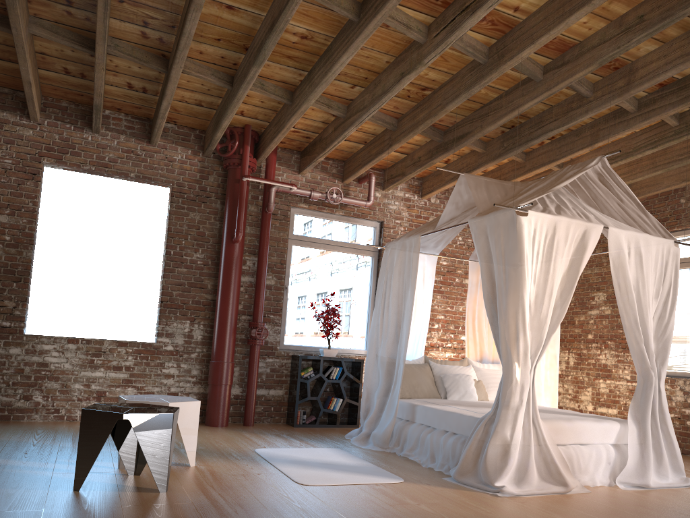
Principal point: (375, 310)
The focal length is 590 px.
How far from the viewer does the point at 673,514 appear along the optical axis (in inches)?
157

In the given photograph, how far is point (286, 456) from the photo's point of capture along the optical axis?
16.6ft

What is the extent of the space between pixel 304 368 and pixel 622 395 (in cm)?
414

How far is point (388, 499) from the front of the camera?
386 cm

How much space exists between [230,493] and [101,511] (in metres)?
0.79

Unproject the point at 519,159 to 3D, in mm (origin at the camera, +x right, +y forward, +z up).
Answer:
(1712, 7070, 1794)

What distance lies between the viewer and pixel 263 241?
22.8 ft

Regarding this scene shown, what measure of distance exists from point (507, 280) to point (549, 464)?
1406mm

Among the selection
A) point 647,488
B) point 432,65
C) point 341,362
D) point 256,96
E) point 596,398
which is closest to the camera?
point 647,488

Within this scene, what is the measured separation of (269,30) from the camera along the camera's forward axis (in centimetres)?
448

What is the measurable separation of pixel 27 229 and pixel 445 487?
195 inches

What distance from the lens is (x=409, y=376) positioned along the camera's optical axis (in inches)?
245

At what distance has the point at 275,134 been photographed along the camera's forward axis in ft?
20.9

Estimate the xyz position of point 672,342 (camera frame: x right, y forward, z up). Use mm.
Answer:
(3651, 7274, -389)

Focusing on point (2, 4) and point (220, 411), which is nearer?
point (2, 4)

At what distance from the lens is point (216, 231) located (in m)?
6.97

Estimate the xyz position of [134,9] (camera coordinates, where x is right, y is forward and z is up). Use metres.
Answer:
(-1.89, 4.64, 2.35)

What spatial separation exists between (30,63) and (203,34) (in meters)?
1.56

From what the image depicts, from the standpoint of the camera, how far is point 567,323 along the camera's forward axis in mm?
8776

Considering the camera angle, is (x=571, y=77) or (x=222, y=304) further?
(x=222, y=304)

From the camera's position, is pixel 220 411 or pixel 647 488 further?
pixel 220 411

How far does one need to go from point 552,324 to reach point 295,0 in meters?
3.00

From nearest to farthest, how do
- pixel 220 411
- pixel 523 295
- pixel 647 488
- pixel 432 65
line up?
1. pixel 523 295
2. pixel 647 488
3. pixel 432 65
4. pixel 220 411
